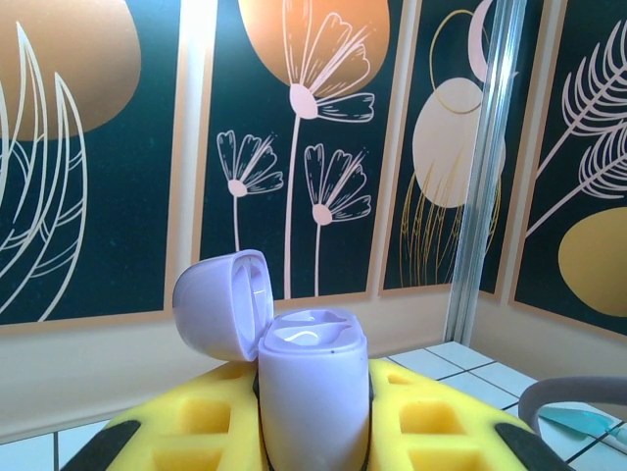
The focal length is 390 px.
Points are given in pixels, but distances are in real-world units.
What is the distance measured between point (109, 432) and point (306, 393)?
31 millimetres

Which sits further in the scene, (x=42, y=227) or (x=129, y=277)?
(x=129, y=277)

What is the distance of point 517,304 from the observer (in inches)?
29.93

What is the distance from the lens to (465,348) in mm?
770

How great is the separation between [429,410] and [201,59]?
1.638 ft

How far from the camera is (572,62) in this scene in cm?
68.0

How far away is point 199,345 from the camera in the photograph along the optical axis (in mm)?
75

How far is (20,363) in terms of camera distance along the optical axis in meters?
0.423

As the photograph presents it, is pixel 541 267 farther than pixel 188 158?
Yes

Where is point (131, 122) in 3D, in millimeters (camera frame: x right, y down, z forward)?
(-207, -133, 443)

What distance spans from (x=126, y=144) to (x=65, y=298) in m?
0.189

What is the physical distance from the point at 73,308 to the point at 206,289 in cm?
45.7

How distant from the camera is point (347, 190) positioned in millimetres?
636

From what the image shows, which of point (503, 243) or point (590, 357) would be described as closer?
point (590, 357)

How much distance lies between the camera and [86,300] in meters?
0.449

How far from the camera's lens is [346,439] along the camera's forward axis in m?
0.064

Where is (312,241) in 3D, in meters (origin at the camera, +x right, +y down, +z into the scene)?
(0.001, 0.007, 0.614)

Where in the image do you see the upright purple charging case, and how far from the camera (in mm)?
[312, 383], 63 mm
